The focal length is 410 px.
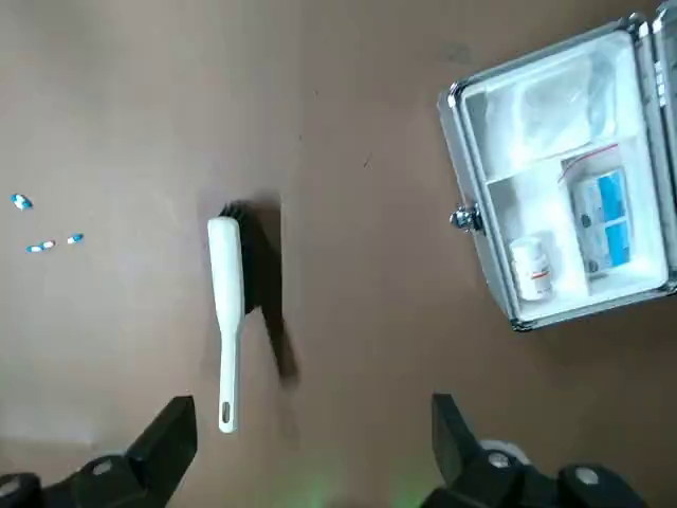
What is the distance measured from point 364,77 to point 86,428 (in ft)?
2.250

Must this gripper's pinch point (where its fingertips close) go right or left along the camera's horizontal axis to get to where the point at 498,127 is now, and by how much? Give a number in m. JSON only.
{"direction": "right", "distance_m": 0.153}

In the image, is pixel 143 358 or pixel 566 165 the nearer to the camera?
pixel 566 165

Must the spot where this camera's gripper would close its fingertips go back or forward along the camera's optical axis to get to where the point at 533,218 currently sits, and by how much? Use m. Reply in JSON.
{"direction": "forward", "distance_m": 0.250}

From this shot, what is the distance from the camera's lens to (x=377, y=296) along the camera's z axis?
0.542 m

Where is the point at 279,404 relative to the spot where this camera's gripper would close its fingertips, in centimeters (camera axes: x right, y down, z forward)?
(-8.1, 16.7, 45.3)

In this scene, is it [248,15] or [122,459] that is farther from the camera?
[248,15]

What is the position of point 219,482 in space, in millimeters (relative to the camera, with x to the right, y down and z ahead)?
(-197, 370, 665)

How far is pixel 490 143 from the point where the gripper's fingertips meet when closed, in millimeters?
309

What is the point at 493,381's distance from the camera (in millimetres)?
559

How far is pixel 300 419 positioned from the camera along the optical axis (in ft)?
2.007

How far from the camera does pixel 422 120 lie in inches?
18.63

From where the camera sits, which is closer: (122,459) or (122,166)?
(122,459)

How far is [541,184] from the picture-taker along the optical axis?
0.390 m

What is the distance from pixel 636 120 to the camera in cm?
35.7

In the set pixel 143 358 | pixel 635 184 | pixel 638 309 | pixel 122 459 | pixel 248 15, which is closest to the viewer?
pixel 122 459

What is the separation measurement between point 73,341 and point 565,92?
2.331 ft

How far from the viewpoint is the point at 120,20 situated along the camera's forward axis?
1.570 feet

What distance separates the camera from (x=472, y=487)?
0.280 ft

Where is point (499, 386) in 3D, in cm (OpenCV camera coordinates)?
(22.0, 18.0, 56.0)

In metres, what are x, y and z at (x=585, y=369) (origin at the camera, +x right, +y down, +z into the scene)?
(0.326, 0.152, 0.540)

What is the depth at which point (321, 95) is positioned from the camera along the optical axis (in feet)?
1.569

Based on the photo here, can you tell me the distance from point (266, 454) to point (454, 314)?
368 mm

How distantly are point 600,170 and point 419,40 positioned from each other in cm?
23.3

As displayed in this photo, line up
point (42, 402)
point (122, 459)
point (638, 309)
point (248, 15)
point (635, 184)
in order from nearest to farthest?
point (122, 459), point (635, 184), point (248, 15), point (638, 309), point (42, 402)

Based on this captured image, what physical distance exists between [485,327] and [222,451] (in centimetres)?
44.8

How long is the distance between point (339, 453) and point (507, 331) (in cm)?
31.1
